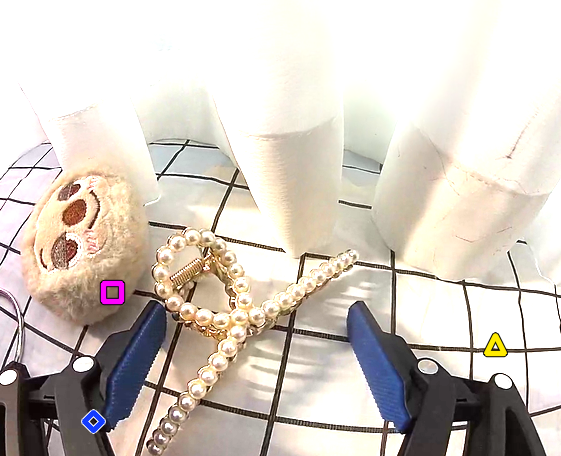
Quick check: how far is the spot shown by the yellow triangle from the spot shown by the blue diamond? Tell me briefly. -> My estimate is 17.4 cm.
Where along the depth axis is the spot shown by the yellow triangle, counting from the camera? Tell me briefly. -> The spot shown by the yellow triangle sits about 11.3 cm away.
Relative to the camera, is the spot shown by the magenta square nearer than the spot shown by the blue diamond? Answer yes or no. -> No.
